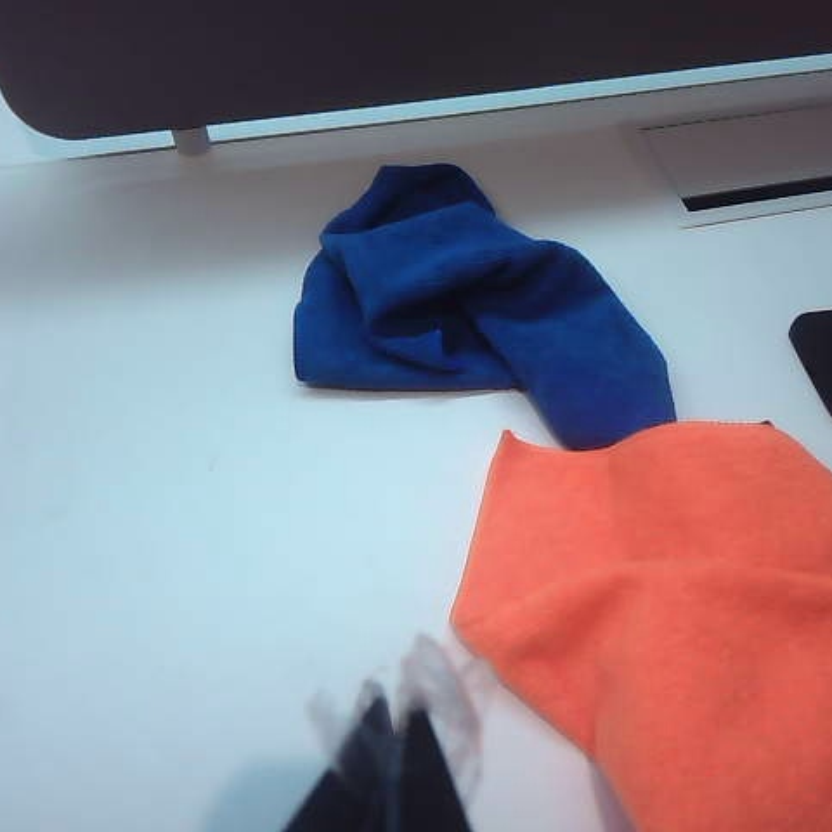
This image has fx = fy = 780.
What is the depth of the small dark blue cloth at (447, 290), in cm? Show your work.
Physical size ≈ 20.2 cm
Endpoints: (313, 258), (650, 340)
Size in pixels = √((650 - 313)² + (340 - 258)²) = 347 px
Depth = focal length × physical size / size in pixels = 780 × 20.2 / 347 = 45.4 cm
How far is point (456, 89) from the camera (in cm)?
55.8
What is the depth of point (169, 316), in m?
0.463
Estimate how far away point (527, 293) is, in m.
0.439
